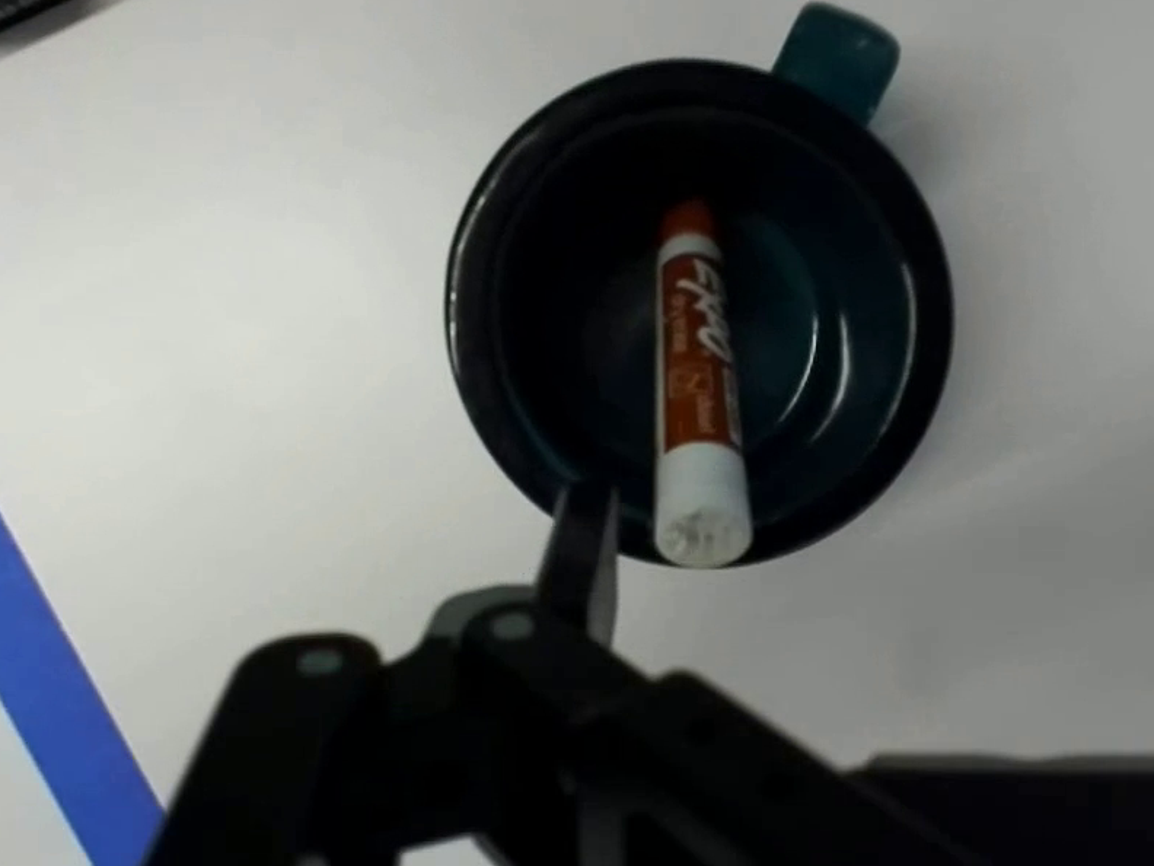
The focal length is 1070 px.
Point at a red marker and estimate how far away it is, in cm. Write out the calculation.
Pixel: (697, 353)
Edges: (656, 387), (734, 382)
Size in pixels = sqrt((734 - 656)^2 + (387 - 382)^2) = 78 px
Actual size: about 1.5 cm
Depth = focal length * actual size / size in pixels = 1070 * 1.5 / 78 = 20.6 cm
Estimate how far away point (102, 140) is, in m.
0.292
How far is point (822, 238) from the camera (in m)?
0.245
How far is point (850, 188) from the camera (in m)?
0.207
